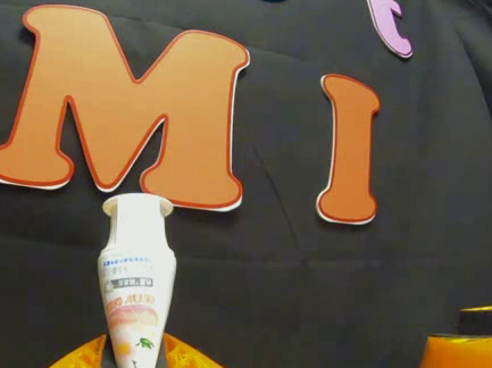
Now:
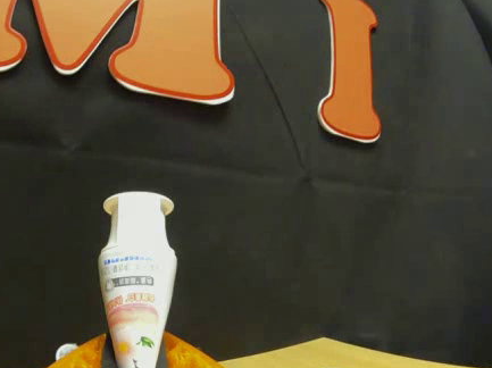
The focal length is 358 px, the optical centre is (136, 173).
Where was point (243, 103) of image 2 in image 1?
[250, 206]
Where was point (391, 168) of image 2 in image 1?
[384, 241]
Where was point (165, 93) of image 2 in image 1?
[184, 205]
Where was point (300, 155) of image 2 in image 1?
[298, 243]
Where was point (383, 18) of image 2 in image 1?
[386, 99]
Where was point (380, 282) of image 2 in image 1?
[371, 339]
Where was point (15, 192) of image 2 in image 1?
[67, 281]
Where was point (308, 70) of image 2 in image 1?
[309, 167]
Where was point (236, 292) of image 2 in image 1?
[239, 352]
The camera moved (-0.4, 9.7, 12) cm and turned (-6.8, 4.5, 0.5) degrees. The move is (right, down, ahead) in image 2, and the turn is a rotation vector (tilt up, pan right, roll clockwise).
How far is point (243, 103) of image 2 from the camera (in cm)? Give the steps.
Match in image 1: (250, 206)
Lens distortion: too large to triangulate
Estimated depth: about 46.7 cm
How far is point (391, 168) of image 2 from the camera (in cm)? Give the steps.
Match in image 1: (384, 241)
Lens distortion: too large to triangulate
Estimated depth: about 56.7 cm
